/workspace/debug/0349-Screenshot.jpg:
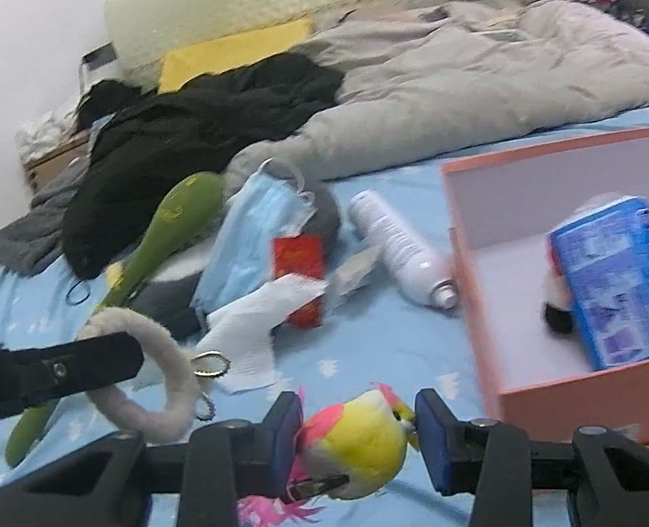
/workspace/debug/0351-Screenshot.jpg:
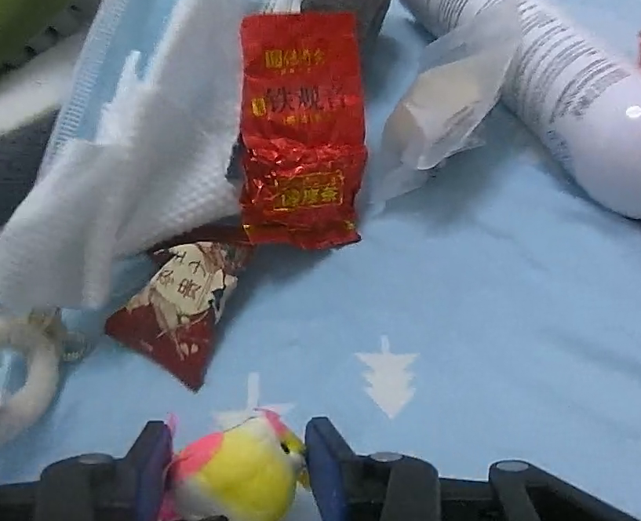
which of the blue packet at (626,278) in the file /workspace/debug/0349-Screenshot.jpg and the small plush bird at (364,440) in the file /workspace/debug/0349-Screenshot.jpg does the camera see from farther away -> The blue packet.
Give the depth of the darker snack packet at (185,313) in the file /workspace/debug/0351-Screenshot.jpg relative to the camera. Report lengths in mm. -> 227 mm.
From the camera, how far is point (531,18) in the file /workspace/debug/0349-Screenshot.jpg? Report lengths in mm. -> 1210 mm.
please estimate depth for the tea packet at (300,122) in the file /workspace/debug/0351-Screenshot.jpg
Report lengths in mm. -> 244 mm.
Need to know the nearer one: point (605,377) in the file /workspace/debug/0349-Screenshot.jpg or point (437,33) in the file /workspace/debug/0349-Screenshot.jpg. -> Point (605,377) in the file /workspace/debug/0349-Screenshot.jpg.
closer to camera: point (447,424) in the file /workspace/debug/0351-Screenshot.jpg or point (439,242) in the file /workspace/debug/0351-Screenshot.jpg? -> Point (447,424) in the file /workspace/debug/0351-Screenshot.jpg.
